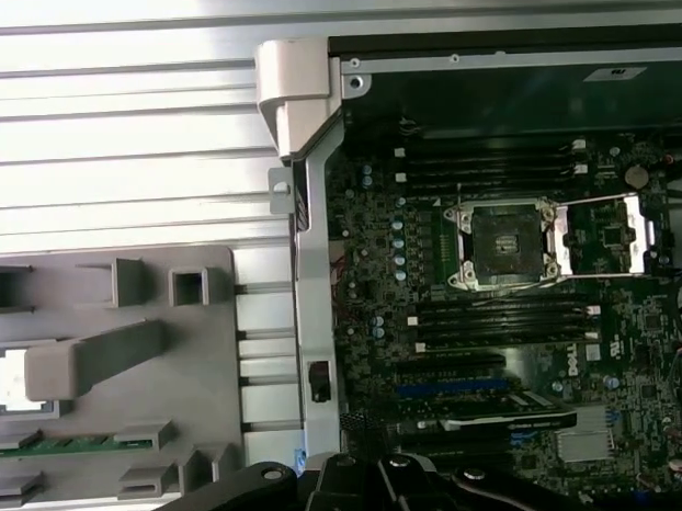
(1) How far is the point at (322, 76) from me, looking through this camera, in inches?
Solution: Approx. 8.3 in.
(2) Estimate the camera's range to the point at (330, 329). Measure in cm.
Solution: Approx. 20.8 cm.
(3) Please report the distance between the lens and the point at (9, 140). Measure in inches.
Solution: Approx. 14.8 in.
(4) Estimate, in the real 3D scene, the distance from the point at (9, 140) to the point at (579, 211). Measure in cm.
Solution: Approx. 49.6 cm.
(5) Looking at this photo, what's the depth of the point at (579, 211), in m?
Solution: Approx. 0.366 m.
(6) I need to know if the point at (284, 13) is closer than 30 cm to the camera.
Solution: No.
